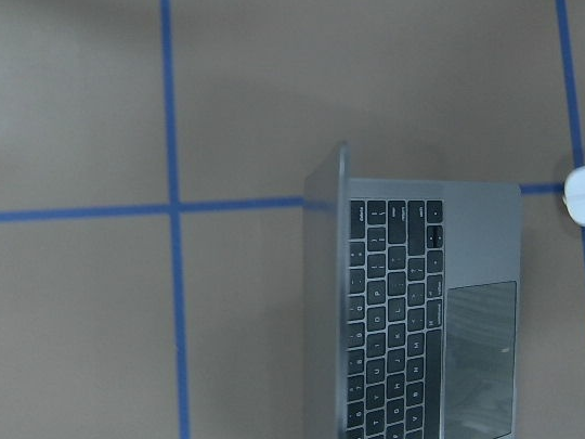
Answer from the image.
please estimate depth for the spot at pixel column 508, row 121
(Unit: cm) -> About 49.2 cm.
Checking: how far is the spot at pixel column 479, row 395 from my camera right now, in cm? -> About 43.4 cm.
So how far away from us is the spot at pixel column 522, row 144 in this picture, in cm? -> About 48.8 cm.
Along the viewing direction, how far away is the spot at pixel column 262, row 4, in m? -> About 0.506 m.
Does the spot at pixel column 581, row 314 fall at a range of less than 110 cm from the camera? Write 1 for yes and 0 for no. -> 1
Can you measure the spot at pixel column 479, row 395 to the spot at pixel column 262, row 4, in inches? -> About 16.6 in.
